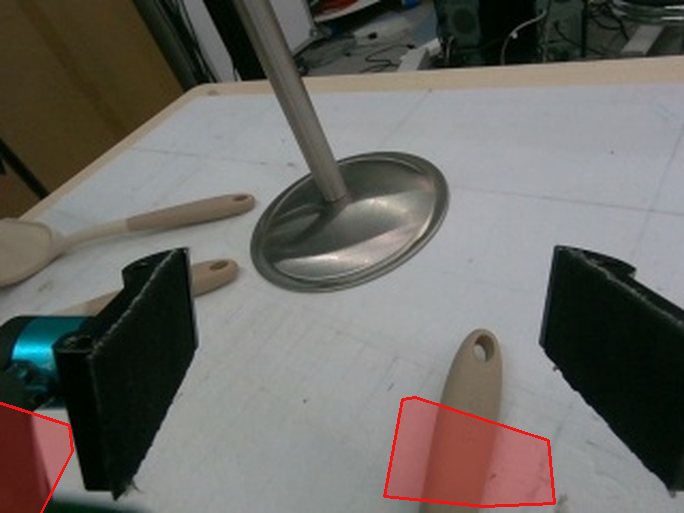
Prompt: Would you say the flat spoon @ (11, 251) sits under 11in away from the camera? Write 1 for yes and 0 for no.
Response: 0

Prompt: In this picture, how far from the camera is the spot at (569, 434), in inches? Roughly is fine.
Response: Maybe 7in.

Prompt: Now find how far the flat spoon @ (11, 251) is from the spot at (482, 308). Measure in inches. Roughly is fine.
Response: Close to 18in.

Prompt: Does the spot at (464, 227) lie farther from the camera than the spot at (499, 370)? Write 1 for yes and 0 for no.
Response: 1

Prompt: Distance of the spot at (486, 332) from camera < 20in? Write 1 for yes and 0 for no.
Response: 1

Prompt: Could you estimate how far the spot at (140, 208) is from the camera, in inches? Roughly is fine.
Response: Its depth is about 18in.

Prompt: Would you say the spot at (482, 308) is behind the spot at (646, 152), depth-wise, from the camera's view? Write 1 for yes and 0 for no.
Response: 0

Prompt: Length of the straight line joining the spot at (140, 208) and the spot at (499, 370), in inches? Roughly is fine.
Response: Roughly 15in in a straight line.

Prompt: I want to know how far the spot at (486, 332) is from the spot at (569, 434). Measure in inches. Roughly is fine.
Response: Approximately 2in.

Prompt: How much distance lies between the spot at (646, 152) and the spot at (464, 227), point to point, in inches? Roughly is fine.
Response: Somewhere around 5in.

